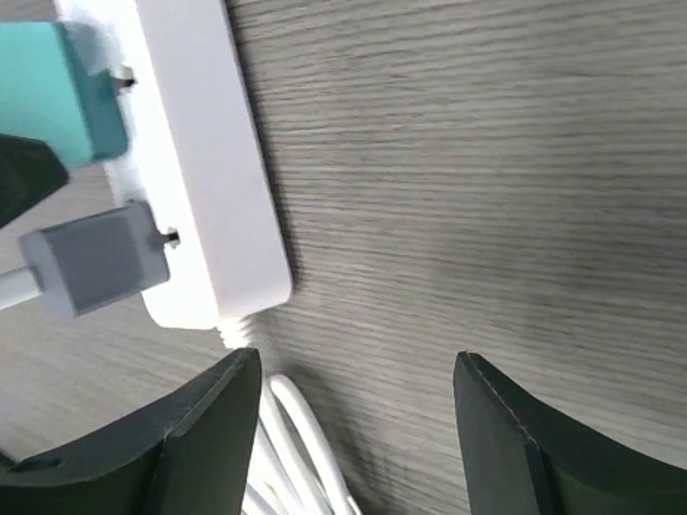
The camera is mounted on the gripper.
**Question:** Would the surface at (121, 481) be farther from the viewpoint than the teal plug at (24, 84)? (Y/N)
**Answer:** N

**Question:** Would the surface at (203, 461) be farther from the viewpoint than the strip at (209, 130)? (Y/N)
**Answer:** N

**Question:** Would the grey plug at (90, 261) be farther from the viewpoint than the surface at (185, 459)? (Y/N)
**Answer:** Y

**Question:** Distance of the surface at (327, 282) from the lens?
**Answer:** Approximately 19.6 centimetres.

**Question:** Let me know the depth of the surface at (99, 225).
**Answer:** 18.1 centimetres, roughly.

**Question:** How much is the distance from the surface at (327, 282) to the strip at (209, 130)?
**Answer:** My estimate is 6.1 centimetres.

